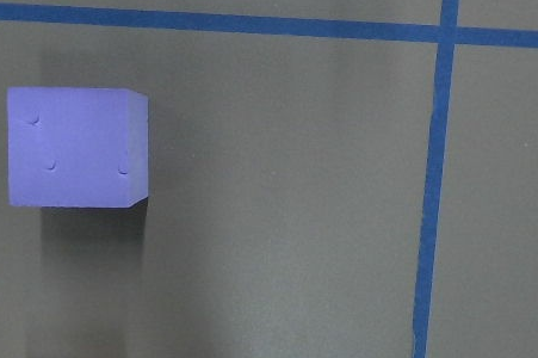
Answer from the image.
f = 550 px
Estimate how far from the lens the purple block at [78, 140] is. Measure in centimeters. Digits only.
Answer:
28
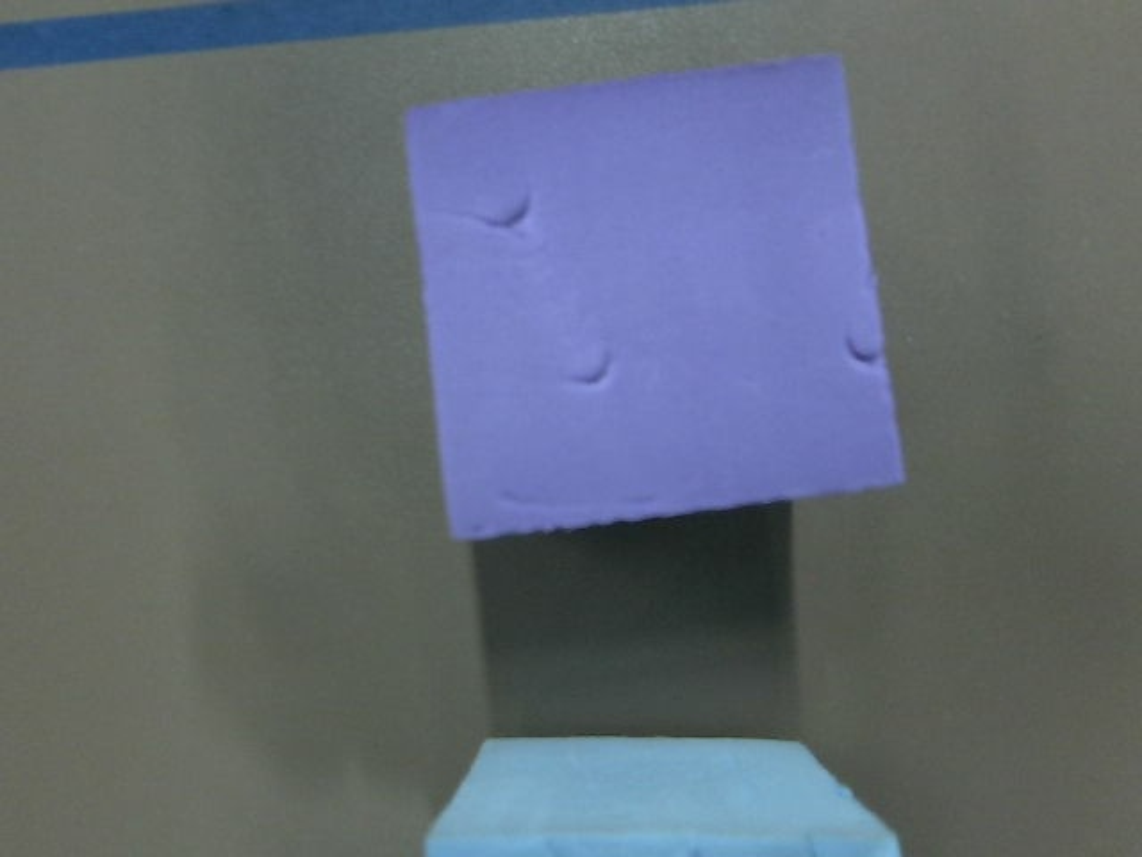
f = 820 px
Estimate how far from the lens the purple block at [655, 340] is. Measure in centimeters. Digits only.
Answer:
11
